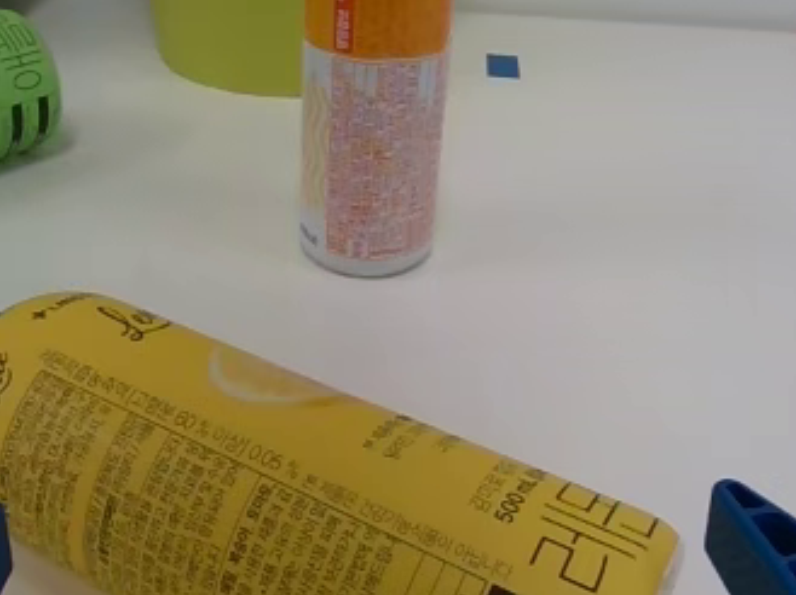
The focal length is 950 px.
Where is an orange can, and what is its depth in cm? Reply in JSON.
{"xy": [376, 85], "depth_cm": 31.8}
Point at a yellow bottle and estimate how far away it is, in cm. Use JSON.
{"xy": [291, 557], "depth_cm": 18.0}
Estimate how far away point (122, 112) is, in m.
0.481
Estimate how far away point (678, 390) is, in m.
0.314
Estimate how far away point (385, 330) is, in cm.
33.5
